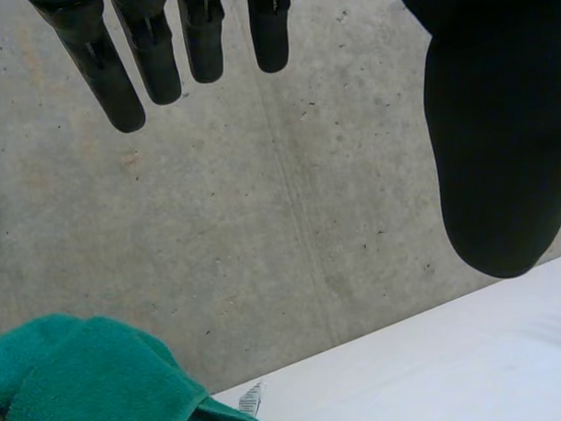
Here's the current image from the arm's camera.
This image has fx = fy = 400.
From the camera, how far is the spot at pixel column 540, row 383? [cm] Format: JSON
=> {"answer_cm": 43.5}
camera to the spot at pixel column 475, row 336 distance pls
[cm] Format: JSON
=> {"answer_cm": 58.8}
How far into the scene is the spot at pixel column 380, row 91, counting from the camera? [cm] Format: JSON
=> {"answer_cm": 74.2}
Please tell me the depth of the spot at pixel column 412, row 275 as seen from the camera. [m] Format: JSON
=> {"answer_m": 0.748}
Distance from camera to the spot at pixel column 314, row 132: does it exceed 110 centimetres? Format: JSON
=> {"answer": false}
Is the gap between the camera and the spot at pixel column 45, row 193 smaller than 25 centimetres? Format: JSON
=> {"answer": false}
